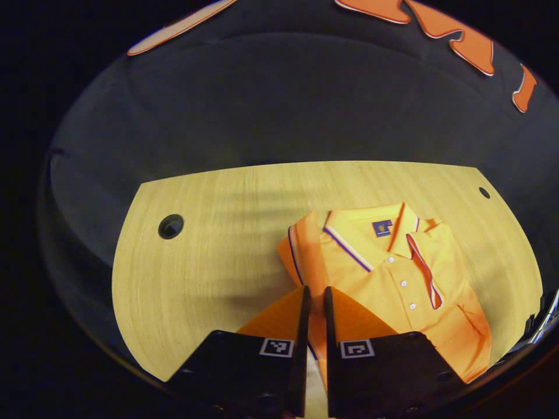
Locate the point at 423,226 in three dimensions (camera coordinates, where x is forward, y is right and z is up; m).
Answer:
(0.261, 0.257, -0.035)

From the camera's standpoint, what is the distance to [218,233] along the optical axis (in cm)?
29.8

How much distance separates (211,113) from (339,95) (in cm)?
21.2

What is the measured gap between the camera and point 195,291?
23.5cm

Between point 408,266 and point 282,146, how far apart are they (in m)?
0.322

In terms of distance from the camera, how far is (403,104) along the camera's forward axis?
0.809 ft

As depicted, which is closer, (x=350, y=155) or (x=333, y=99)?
(x=333, y=99)

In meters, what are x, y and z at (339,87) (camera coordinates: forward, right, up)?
(0.230, 0.084, 0.227)

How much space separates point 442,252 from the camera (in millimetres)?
217

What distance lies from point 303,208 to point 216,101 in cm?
25.5

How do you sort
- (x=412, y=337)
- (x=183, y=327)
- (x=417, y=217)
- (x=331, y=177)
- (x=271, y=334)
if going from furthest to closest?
(x=331, y=177) → (x=417, y=217) → (x=183, y=327) → (x=271, y=334) → (x=412, y=337)

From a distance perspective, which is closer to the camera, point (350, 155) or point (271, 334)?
point (271, 334)

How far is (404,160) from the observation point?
38.6 centimetres

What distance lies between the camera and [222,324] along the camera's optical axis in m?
0.201

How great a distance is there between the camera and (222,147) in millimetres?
321

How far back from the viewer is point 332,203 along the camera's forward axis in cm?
32.0

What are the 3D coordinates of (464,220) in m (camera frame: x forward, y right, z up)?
(0.255, 0.401, -0.024)

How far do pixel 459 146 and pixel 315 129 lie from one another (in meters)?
0.451

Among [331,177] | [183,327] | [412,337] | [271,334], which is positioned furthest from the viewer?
[331,177]

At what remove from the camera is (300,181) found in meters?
0.359

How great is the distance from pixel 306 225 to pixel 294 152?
227 millimetres

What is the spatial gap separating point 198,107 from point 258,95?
10.1 centimetres
